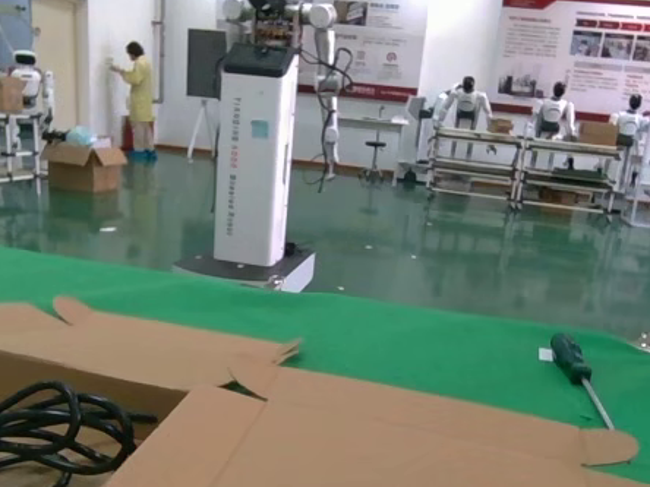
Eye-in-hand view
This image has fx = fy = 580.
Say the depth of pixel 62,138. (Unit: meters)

5.21 meters

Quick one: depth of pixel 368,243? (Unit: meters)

4.13 meters

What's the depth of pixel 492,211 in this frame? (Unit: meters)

5.64 meters

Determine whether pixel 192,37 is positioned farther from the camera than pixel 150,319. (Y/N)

Y

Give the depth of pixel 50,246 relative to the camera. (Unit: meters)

3.46 meters

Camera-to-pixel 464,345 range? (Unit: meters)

0.69 meters

